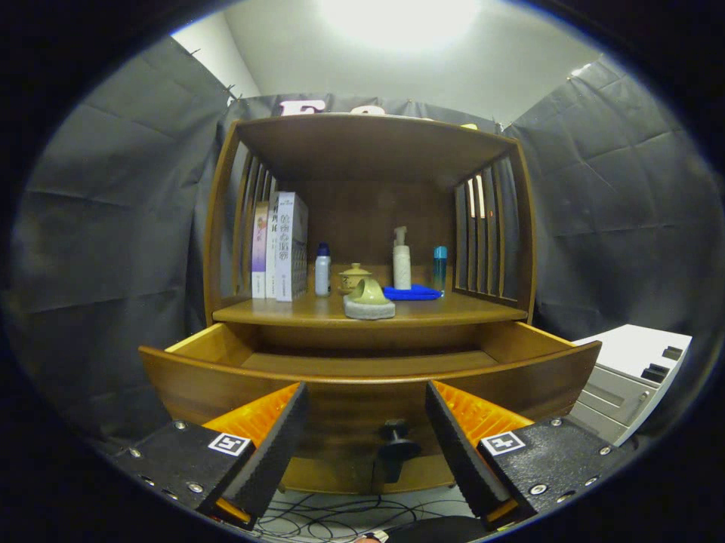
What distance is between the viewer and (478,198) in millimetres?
557

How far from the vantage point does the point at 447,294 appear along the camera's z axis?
0.642 metres

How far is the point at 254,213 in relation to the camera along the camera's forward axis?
497mm

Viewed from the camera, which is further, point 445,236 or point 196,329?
point 196,329

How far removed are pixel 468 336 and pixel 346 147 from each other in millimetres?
551

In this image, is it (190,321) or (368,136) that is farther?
(190,321)

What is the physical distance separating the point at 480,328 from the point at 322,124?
569mm

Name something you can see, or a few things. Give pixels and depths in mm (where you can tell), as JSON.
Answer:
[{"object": "small white bottle", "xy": [322, 270], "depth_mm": 564}, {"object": "lidded jar", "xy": [354, 277]}, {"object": "desk", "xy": [269, 311], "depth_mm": 385}, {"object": "drawer", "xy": [368, 369], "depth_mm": 400}, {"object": "teal bottle", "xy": [440, 268], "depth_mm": 619}, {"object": "pump bottle", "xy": [402, 258], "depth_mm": 620}]

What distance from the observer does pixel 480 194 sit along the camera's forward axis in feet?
1.832

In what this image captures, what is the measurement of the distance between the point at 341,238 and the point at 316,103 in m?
1.169

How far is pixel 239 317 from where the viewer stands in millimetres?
336

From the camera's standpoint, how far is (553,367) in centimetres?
14.7

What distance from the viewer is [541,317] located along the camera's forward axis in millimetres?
1003

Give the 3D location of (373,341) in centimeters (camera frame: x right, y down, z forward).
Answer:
(2.3, 16.8, 50.1)

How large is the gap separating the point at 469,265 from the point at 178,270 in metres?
1.008

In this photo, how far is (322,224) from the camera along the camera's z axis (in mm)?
688

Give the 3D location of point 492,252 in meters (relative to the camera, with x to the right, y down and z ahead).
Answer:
(0.296, -0.053, 0.508)

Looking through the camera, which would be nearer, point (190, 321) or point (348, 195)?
point (348, 195)
